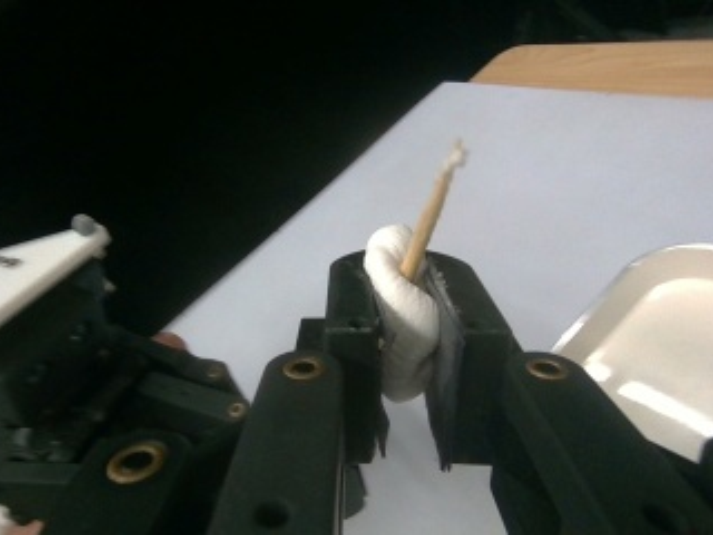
Query: Depth estimate for the white tray at <700, 335>, please. Roughly is fine.
Result: That's 226 mm.
Query: What's the range from the camera to the white marshmallow at <408, 324>? Roughly is fine.
Result: Close to 90 mm.
Query: Please compare the spot at pixel <99, 121> and the pale blue worktop at <567, 168> and say which is nearer to the camera.
Result: the pale blue worktop at <567, 168>
Query: How far is the spot at pixel <355, 50> from where the picture was taken? Roughly is fine.
Result: About 1053 mm.
Query: Out of the spot at pixel <10, 266> and the spot at pixel <359, 101>, which one is the farther away?
Result: The spot at pixel <359, 101> lies farther out.
Query: What distance separates the spot at pixel <281, 110> from the camera? Roughly is fine.
Result: Depth: 1009 mm.
